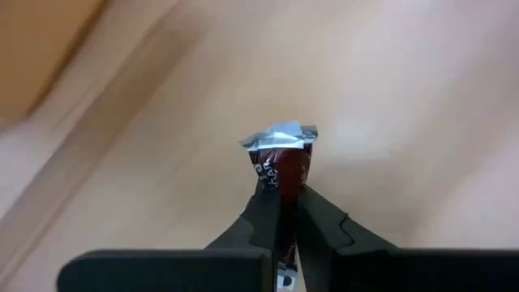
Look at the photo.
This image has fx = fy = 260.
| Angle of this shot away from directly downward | 4 degrees |
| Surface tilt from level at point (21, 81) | 78 degrees |
